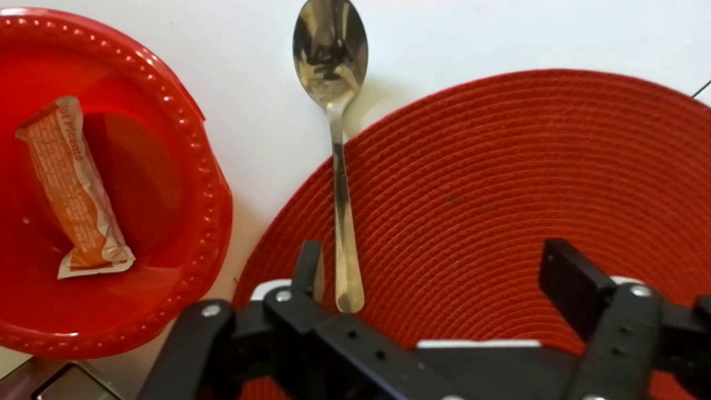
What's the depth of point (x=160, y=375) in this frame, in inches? 3.3 inches
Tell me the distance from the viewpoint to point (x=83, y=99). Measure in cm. 20.4 centimeters
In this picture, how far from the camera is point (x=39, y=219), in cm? 21.5 centimeters
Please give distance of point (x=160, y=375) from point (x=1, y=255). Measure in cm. 17.2 centimeters
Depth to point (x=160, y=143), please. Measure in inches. 8.4 inches
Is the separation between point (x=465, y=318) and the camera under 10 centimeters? no
